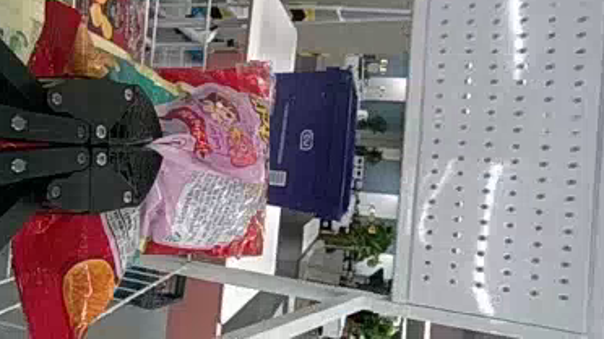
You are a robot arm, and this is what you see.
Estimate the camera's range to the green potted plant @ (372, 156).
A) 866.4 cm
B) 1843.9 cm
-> A
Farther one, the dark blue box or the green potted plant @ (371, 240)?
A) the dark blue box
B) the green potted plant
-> B
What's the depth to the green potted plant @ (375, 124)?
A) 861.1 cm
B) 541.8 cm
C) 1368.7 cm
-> A
